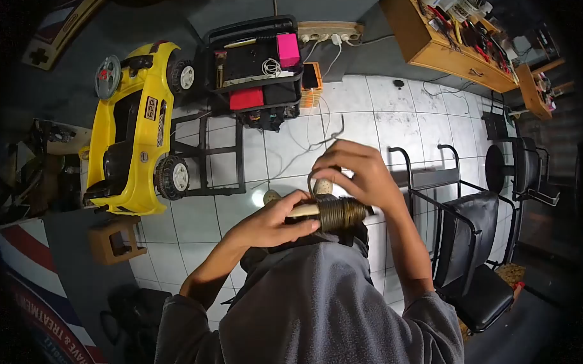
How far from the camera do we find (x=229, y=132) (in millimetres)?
1267

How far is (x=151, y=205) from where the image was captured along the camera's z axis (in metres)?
0.50

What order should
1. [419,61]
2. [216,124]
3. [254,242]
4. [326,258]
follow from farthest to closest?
1. [216,124]
2. [419,61]
3. [326,258]
4. [254,242]

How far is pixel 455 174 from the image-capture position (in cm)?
103.6

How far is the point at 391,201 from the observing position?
236 millimetres

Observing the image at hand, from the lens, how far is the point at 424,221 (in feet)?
4.14

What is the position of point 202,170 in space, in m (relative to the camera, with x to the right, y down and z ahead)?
(-0.625, -0.084, 1.278)

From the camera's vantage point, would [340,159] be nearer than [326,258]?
Yes

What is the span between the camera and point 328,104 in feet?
4.10

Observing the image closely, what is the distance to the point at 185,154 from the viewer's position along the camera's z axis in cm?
128.6

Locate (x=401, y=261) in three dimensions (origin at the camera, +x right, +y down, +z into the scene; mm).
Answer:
(202, 145, 293)

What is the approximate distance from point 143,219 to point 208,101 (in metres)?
1.14

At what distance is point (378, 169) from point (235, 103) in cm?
85.3

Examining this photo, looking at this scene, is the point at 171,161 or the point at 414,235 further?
the point at 171,161

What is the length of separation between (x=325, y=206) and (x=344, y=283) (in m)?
0.12

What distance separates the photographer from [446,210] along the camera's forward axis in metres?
0.73

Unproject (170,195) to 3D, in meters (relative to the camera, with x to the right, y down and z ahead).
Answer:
(-0.403, 0.042, 0.562)

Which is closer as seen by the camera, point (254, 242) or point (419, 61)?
point (254, 242)

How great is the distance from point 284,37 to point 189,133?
101.2cm

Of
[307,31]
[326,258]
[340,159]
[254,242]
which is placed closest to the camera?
[340,159]

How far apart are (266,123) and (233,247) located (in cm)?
102.5

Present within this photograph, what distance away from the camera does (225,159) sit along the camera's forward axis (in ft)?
4.20

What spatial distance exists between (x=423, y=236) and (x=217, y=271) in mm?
1560
